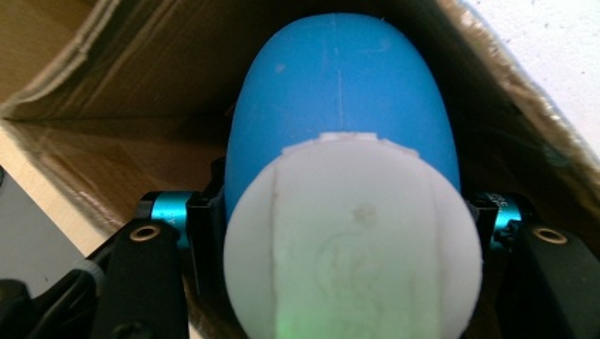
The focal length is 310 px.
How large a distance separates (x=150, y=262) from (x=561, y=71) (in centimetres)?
26.4

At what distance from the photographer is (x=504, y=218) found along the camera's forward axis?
0.079m

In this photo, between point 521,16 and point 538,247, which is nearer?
point 538,247

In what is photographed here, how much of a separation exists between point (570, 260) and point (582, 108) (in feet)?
0.675

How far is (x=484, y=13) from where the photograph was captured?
0.206 meters

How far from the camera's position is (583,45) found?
20.1 centimetres

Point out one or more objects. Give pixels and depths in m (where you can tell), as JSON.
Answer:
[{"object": "white cap", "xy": [354, 239], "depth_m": 0.056}, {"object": "blue bottle", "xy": [340, 106]}]

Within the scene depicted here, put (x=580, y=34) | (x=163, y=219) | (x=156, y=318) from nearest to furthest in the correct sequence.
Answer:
1. (x=156, y=318)
2. (x=163, y=219)
3. (x=580, y=34)

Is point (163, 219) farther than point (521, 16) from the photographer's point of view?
No

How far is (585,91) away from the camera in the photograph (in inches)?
8.06

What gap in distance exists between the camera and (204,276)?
0.268 feet

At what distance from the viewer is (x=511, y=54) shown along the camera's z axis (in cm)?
20.7

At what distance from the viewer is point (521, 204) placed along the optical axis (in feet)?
0.270

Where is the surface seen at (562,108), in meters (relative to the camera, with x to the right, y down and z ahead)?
(0.179, -0.042, 0.208)

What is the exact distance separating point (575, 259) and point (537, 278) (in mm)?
11

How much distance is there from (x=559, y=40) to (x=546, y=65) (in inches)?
0.67

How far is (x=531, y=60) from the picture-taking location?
0.206 m

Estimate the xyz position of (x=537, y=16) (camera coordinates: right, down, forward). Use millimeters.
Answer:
(157, -102, 202)
